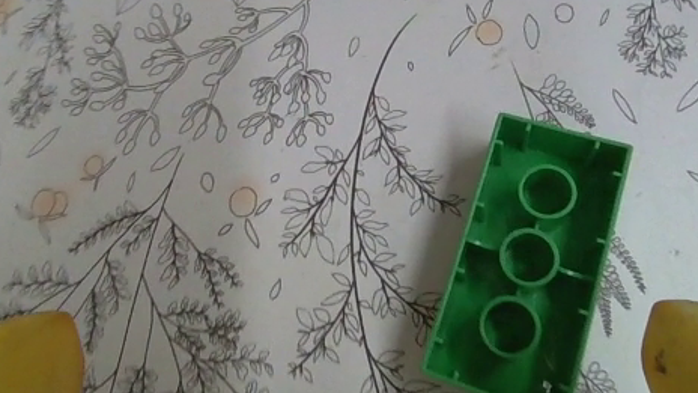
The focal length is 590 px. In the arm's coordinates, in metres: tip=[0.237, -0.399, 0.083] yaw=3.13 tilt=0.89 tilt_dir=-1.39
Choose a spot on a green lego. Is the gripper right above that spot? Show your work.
Green lego: at (510, 333)
Where the gripper would land: (417, 353)
Error right in the image ≈ 0.024 m
Error up in the image ≈ 0.003 m
Image right, in the arm's axes = (cos(yaw), sin(yaw)) = (cos(3.13), sin(3.13)) = (-1.000, 0.012)
Image up, in the arm's axes = (-sin(yaw), cos(yaw)) = (-0.012, -1.000)
Move = error right × image right + error up × image up = 0.024 × (-1.000, 0.012) + 0.003 × (-0.012, -1.000) = (-0.024, -0.003) m
New position = tip + move = (0.237, -0.399) + (-0.024, -0.003) = (0.213, -0.402) m
Distance to move = √((-0.024)² + (-0.003)²) = 0.024 m
Lined up (within 0.02 m)? 0.024 ≥ 0.02, so no
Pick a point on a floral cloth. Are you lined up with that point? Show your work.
Floral cloth: at (209, 17)
Where the gripper would land: (417, 353)
Error right in the image ≈ -0.065 m
Error up in the image ≈ 0.109 m
Image right, in the arm's axes = (cos(yaw), sin(yaw)) = (cos(3.13), sin(3.13)) = (-1.000, 0.012)
Image up, in the arm's axes = (-sin(yaw), cos(yaw)) = (-0.012, -1.000)
Move = error right × image right + error up × image up = -0.065 × (-1.000, 0.012) + 0.109 × (-0.012, -1.000) = (0.064, -0.110) m
New position = tip + move = (0.237, -0.399) + (0.064, -0.110) = (0.301, -0.509) m
Distance to move = √(0.064² + (-0.110)²) = 0.127 m
Lined up (within 0.02 m)? 0.127 ≥ 0.02, so no
